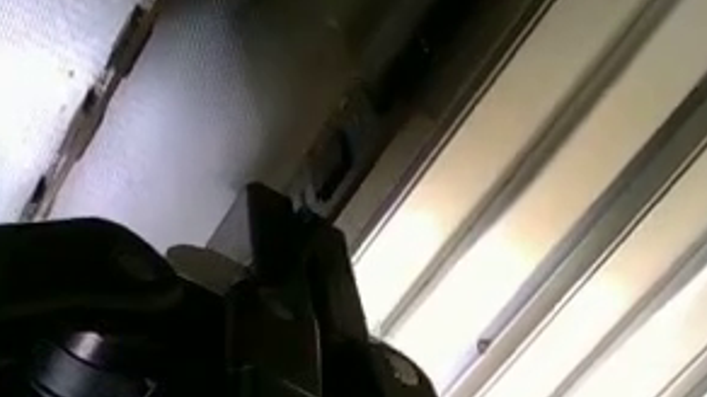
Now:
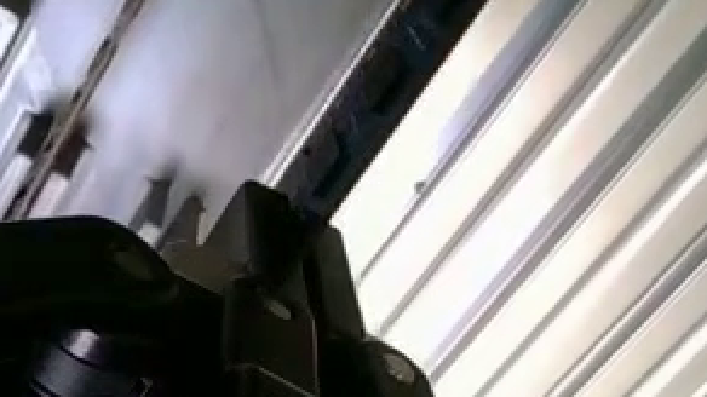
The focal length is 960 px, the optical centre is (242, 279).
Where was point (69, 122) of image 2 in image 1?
out of view
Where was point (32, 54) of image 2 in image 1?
out of view
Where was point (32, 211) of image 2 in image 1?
out of view
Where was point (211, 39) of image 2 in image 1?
[197, 174]
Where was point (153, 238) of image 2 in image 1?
out of view
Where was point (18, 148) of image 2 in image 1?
out of view
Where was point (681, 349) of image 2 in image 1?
out of view
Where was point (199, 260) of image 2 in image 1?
on the gripper
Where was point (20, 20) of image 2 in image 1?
out of view
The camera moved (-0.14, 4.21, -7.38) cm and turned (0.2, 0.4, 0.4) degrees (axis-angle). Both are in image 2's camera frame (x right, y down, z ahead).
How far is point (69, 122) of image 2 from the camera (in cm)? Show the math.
Match in image 1: out of view, so can't triangulate
Estimated depth ≈ 24.5 cm
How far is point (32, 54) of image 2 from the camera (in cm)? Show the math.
Match in image 1: out of view, so can't triangulate
Estimated depth ≈ 23.9 cm
